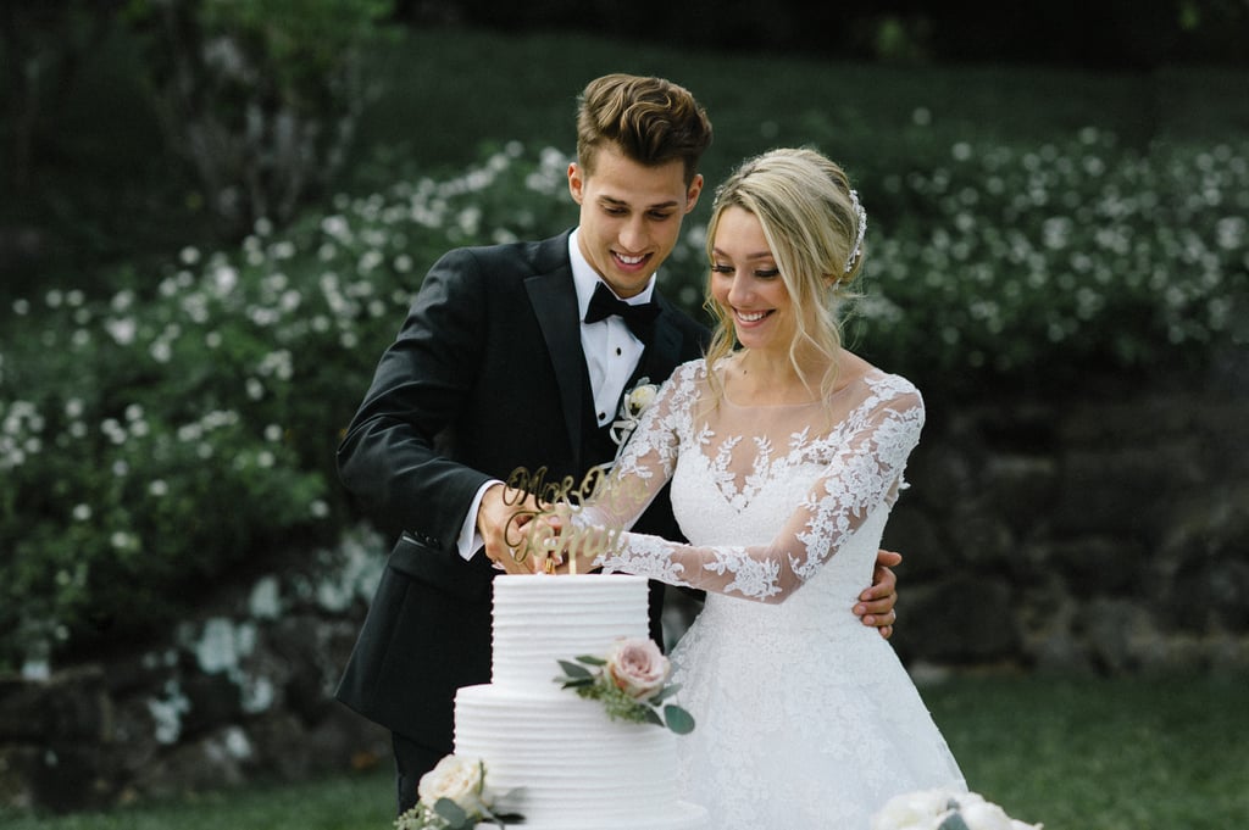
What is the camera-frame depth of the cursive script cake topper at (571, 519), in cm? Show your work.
Edge pixels: (508, 520), (637, 519)
True size across the line of sight ≈ 26.0 cm
Size in the image = √((637 − 508)² + (520 − 519)²) = 129 px
Focal length ≈ 1680 px
Depth = focal length × true size / size in the image = 1680 × 26.0 / 129 = 338.6 cm
